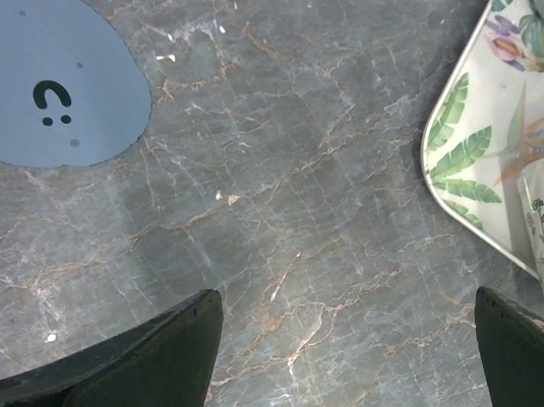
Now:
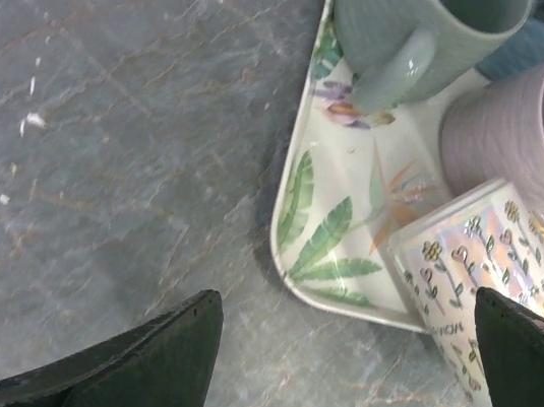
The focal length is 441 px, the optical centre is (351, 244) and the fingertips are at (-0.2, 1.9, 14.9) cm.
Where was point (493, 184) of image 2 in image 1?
out of view
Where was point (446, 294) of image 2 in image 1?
out of view
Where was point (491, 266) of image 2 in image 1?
out of view
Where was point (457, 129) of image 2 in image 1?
out of view
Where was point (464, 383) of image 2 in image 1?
out of view
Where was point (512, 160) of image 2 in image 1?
out of view
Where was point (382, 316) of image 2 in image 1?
[495, 242]
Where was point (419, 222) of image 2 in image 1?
out of view
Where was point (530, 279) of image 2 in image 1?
out of view
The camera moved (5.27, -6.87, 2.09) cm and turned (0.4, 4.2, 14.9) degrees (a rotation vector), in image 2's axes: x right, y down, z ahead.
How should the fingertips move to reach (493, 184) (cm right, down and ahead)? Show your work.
Same point in image 1: out of view, so can't triangulate
Depth by eye ≈ 24.7 cm
Right of the camera = (x − centre x) × depth ÷ focal length = (493 − 351) × 24.7 ÷ 441 = 8.0 cm
Down from the camera = (y − centre y) × depth ÷ focal length = (184 − 244) × 24.7 ÷ 441 = -3.4 cm
Offset = (right, down, depth) − fingertips = (8.0, -3.4, 24.7) − (-0.2, 1.9, 14.9) = (8.2, -5.3, 9.8) cm
Between the fingers? no
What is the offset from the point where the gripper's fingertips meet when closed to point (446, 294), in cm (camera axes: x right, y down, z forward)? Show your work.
Same point in image 1: out of view, so can't triangulate
Depth by eye ≈ 24.2 cm
Right of the camera = (x − centre x) × depth ÷ focal length = (446 − 351) × 24.2 ÷ 441 = 5.2 cm
Down from the camera = (y − centre y) × depth ÷ focal length = (294 − 244) × 24.2 ÷ 441 = 2.7 cm
Offset = (right, down, depth) − fingertips = (5.2, 2.7, 24.2) − (-0.2, 1.9, 14.9) = (5.4, 0.8, 9.3) cm
Between the fingers? no
